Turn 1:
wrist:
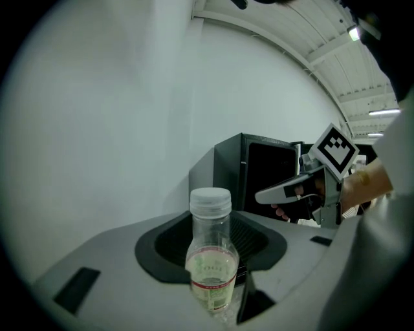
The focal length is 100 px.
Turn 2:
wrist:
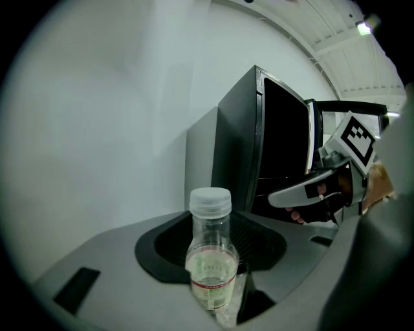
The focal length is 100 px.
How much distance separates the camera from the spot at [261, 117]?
That's 0.242 m.
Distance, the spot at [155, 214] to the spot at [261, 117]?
That's roughly 0.658 m.
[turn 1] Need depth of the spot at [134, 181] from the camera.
Around 0.494 m.
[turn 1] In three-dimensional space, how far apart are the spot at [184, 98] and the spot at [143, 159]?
Around 0.457 m, point to point.
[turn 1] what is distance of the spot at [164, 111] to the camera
About 0.520 m.
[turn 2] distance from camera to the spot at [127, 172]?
That's 0.406 m.
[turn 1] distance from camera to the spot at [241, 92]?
Estimated at 0.693 m.
